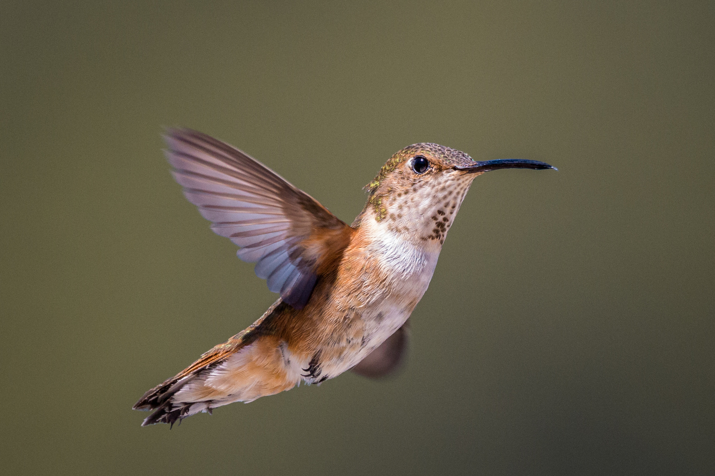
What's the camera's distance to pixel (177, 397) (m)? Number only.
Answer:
0.160
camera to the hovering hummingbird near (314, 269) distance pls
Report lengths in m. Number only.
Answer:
0.161
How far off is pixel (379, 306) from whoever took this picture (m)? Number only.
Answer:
0.157
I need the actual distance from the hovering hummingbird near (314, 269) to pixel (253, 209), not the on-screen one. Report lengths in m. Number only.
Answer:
0.017
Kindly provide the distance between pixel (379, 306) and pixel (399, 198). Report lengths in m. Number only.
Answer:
0.018
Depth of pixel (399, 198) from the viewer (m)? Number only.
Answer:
0.158
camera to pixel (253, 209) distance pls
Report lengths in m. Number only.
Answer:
0.151
